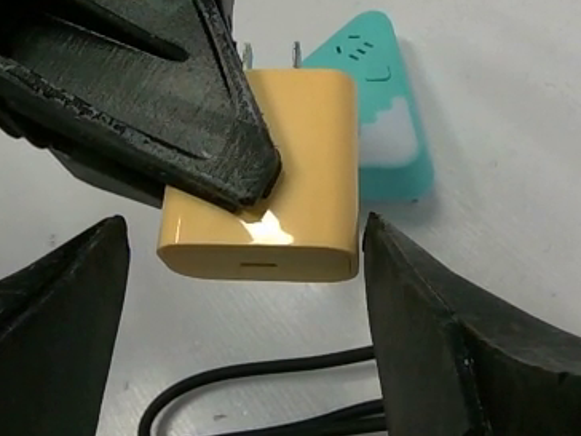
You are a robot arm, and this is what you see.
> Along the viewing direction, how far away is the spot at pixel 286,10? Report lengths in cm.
About 46.0 cm
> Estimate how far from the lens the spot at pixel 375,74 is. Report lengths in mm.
About 368 mm
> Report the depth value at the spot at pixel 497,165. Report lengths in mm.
About 372 mm
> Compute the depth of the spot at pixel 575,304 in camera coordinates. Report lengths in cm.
About 33.1 cm
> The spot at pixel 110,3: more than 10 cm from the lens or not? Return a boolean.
True
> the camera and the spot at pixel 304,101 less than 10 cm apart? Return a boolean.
False
